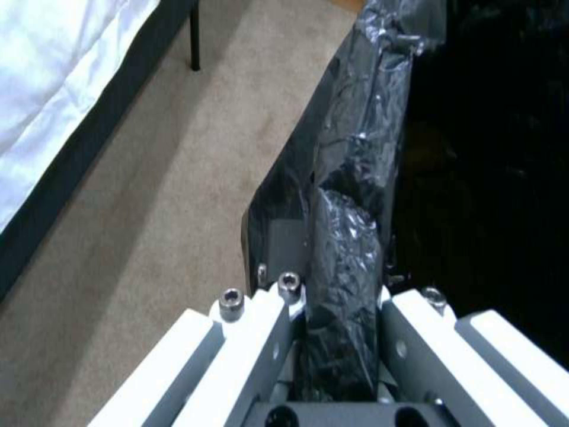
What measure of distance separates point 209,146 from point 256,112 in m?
0.17

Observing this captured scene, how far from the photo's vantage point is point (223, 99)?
0.82 m

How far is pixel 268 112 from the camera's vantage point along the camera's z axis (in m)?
0.84

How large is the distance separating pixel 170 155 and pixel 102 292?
27.8cm

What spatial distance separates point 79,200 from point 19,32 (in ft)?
1.54

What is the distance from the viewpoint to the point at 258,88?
87.4cm

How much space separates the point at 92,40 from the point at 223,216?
0.41 m

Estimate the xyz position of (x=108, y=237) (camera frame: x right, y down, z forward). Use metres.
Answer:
(-0.350, 0.037, 0.578)

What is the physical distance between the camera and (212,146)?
2.418 ft

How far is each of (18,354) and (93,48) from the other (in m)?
0.42

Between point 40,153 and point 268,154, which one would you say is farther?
point 268,154

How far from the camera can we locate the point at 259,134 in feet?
2.60

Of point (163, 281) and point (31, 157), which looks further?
point (163, 281)

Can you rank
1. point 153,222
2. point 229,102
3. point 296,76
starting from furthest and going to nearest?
1. point 296,76
2. point 229,102
3. point 153,222

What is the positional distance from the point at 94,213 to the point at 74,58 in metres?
0.40

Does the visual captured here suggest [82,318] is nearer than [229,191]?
Yes

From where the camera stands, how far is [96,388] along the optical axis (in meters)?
0.47

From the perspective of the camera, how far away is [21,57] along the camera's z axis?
0.693ft

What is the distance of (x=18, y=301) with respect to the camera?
19.50 inches

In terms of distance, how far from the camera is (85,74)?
0.28 metres

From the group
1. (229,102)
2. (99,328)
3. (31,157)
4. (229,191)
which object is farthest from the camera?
(229,102)

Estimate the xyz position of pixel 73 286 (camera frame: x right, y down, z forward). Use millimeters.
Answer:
(-382, 100, 526)

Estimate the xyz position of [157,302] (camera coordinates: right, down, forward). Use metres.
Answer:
(-0.237, 0.127, 0.547)
